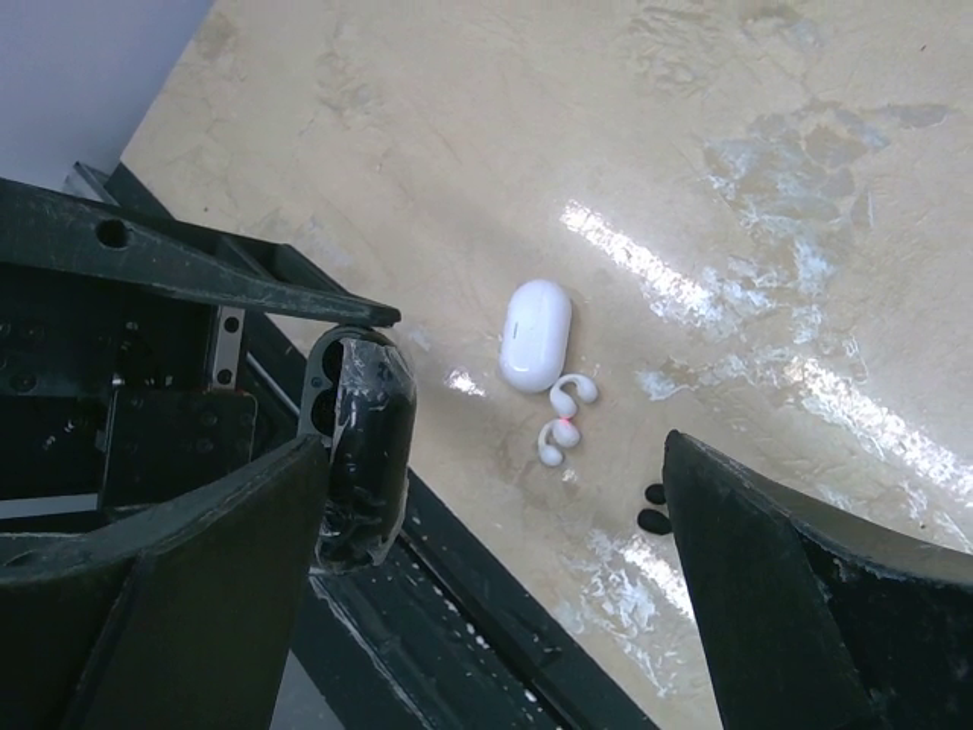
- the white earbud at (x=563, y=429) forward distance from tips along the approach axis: 112 millimetres
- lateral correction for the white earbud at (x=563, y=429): right
